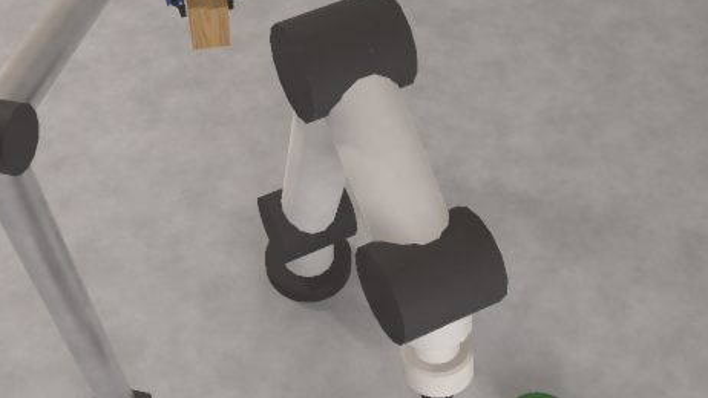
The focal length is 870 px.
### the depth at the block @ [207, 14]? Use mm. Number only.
1213

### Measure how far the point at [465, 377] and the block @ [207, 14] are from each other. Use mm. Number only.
615

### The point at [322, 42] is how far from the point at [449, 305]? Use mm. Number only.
280

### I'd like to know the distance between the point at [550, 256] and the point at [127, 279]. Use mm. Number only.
684

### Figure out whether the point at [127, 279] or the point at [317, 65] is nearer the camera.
point at [317, 65]

